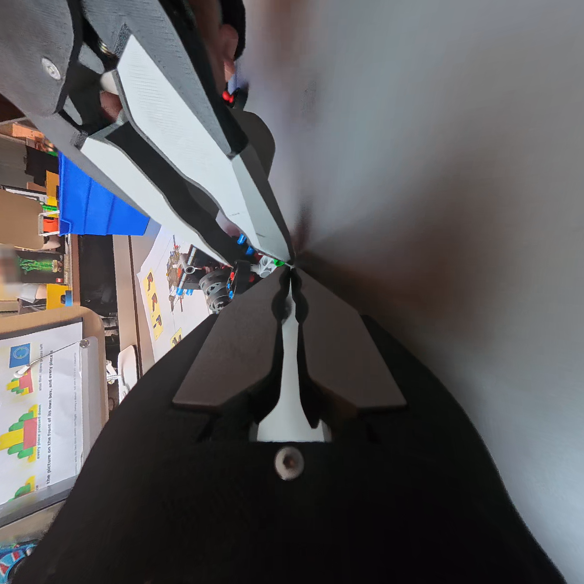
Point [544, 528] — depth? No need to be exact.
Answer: 8cm.
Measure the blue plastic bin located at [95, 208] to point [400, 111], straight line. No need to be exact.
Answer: 39cm.
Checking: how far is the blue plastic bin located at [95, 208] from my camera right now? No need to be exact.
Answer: 33cm.
